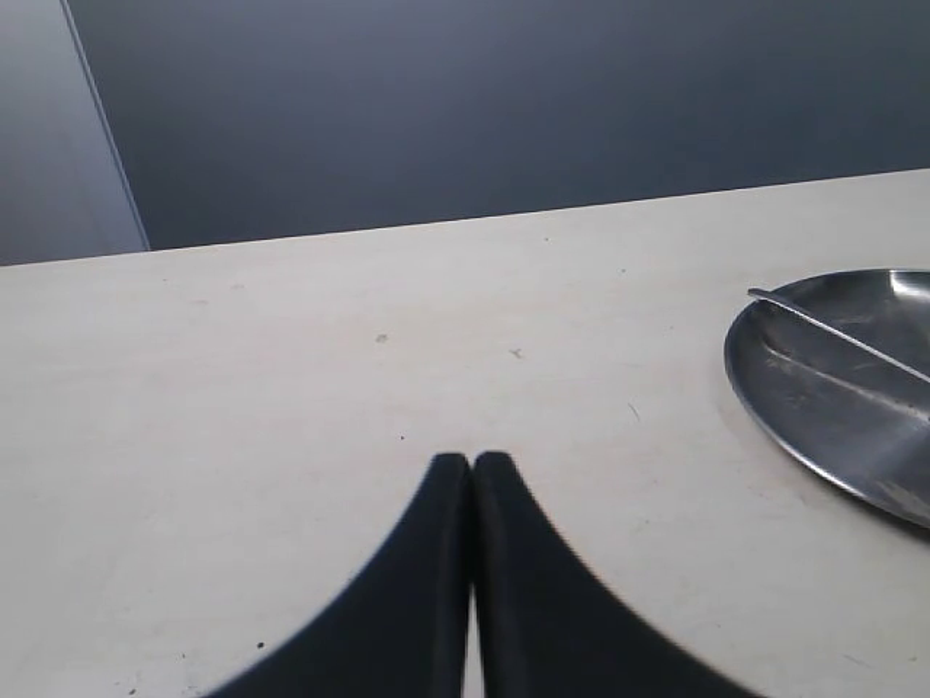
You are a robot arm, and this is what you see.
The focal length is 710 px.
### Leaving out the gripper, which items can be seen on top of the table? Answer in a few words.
A round metal dish, a thin metal rod

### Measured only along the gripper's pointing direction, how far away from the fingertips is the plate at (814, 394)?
0.279 metres

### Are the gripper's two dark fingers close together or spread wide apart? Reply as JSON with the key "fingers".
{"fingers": "close together"}

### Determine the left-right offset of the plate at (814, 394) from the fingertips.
right by 0.205 metres

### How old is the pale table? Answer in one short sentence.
I can't tell the table's age from a photo.

